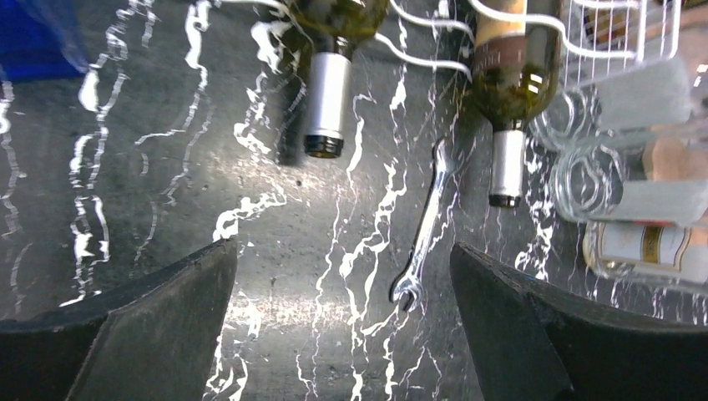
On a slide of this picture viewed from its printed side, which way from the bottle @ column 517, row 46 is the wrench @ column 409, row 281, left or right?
Left
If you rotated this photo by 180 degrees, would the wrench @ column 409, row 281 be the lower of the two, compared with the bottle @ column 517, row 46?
No
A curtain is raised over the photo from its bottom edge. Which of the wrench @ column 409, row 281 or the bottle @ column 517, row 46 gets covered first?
The wrench
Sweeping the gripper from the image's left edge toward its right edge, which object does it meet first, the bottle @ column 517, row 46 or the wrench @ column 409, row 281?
The wrench
